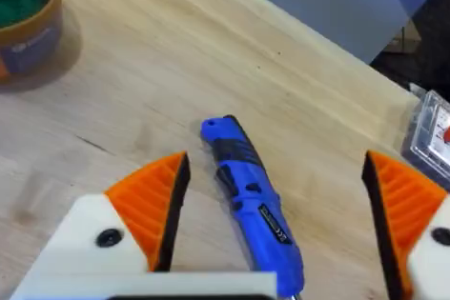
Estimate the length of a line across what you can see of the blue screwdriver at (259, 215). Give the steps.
Real size: about 20.2 cm
Endpoints: (221, 117), (290, 296)
Apparent size = sqrt((290 - 221)^2 + (296 - 117)^2) = 192 px
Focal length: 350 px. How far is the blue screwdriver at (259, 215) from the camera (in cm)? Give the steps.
Distance from the camera = focal length * real size / apparent size = 350 * 20.2 / 192 = 36.8 cm
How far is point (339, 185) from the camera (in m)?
0.47
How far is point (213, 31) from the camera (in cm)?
46.6
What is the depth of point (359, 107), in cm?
53.5
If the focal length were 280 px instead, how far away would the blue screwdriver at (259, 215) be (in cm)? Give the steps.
Distance from the camera = focal length * real size / apparent size = 280 * 20.2 / 192 = 29.5 cm
